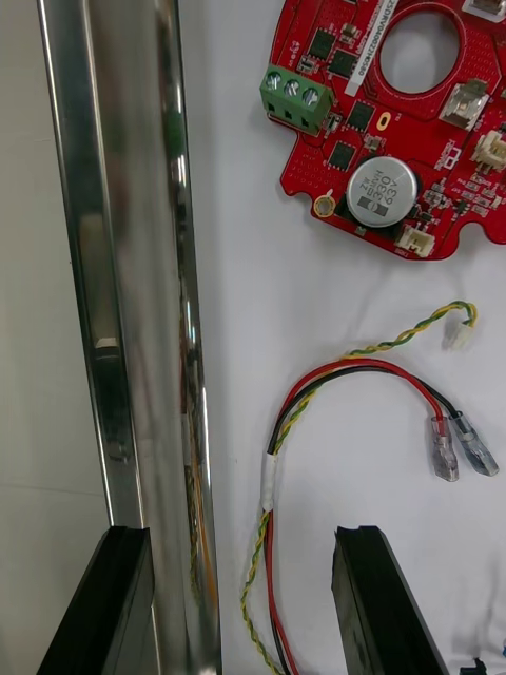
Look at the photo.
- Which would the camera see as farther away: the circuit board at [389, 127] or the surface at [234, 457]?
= surface at [234, 457]
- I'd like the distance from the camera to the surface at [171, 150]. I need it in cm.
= 11.5
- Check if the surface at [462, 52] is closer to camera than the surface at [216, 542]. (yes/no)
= Yes.
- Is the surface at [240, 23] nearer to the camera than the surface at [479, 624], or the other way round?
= surface at [240, 23]
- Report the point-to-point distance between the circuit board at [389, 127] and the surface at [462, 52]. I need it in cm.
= 2.2
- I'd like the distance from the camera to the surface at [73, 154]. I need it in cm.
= 9.7
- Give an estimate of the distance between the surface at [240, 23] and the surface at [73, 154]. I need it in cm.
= 5.9
